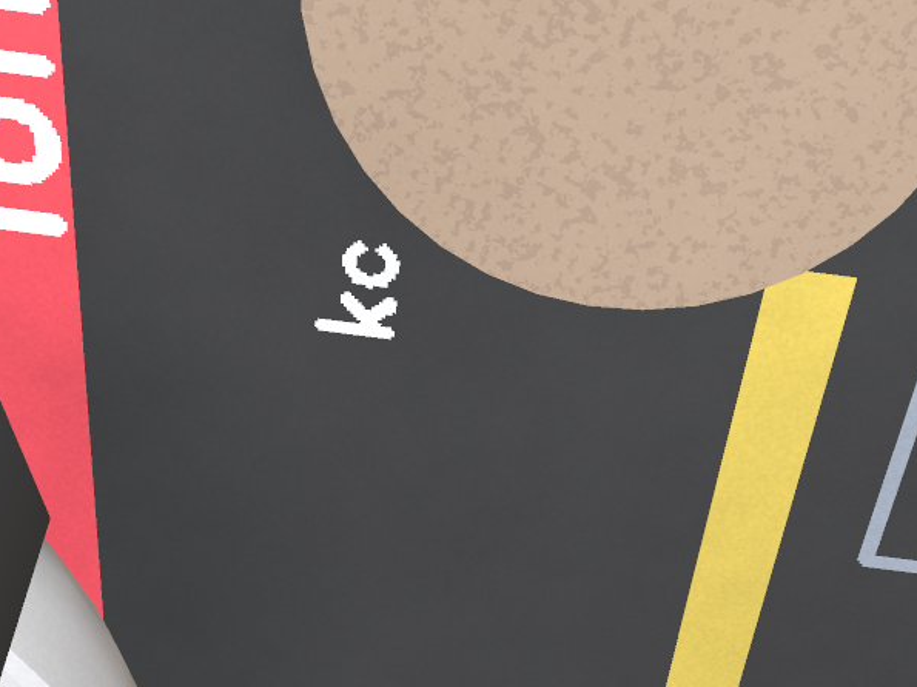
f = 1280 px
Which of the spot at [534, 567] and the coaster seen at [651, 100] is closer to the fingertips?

the coaster seen at [651, 100]

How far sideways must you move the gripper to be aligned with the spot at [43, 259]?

left by 0.073 metres

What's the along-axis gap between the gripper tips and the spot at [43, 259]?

0.062 metres

